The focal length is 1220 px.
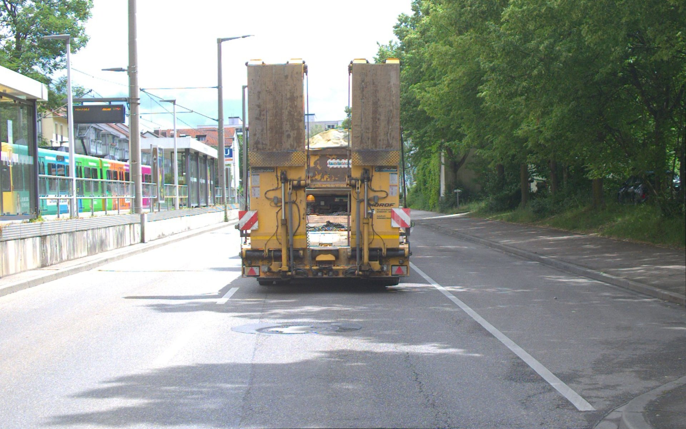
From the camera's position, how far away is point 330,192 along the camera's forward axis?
28.9 meters

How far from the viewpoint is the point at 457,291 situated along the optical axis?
62.6 ft

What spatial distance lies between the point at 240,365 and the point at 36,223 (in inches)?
498

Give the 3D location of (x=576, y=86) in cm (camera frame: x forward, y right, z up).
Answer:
(2483, 478, 250)

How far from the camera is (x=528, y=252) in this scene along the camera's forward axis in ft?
100

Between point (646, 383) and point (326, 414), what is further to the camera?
point (646, 383)

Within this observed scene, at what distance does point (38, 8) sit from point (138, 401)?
60.1 metres

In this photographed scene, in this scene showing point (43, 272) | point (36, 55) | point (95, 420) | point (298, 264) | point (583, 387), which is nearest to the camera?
point (95, 420)

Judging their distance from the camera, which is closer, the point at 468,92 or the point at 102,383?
the point at 102,383

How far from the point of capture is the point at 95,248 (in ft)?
88.9

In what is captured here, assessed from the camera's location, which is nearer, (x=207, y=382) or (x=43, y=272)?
(x=207, y=382)

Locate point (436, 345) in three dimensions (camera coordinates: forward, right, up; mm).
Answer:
(12372, 966, -1361)

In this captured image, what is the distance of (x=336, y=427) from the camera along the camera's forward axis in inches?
322

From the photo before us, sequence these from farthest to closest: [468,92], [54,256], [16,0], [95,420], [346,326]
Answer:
[16,0] → [468,92] → [54,256] → [346,326] → [95,420]

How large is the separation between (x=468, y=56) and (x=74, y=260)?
19.3 m

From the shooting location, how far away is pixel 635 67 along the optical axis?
2825cm

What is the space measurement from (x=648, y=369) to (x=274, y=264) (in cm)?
832

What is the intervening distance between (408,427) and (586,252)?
20376 mm

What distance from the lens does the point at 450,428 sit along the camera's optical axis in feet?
26.9

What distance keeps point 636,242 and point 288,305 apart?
615 inches

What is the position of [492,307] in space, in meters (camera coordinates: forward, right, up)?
(16.49, 2.04, -1.31)

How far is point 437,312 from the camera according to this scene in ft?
52.1

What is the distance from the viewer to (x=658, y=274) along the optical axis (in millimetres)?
20968
